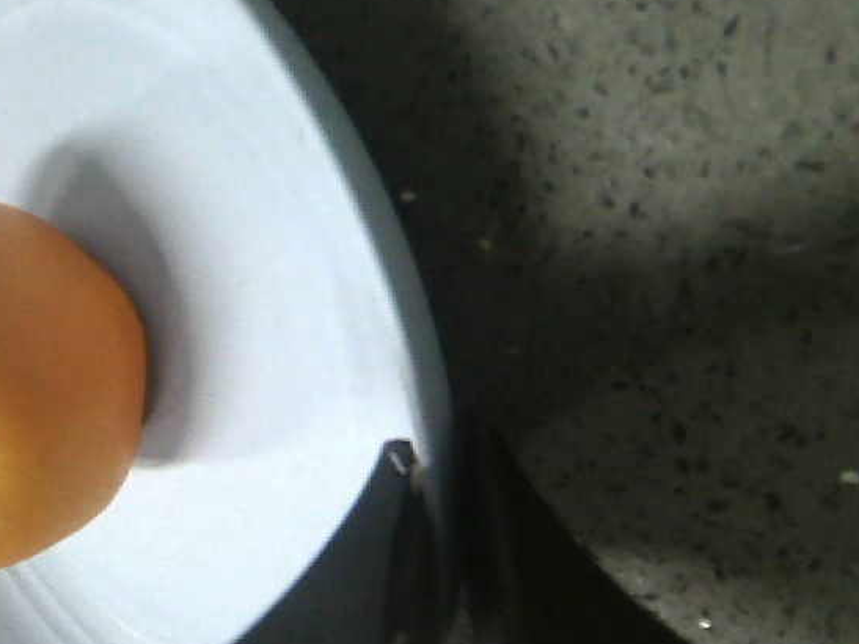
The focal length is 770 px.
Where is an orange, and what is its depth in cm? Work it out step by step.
Location: (38, 341)
Opposite edges: (39, 220), (39, 550)
Size in the image = 550 - 220 = 330 px
Actual size ~ 6.5 cm
Distance = focal length * actual size / size in the image = 770 * 6.5 / 330 = 15.2 cm
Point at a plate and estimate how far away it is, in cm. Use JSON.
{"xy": [129, 98], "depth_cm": 15.1}
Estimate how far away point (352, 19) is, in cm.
13.1
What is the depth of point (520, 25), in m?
0.115
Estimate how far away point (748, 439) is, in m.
0.108
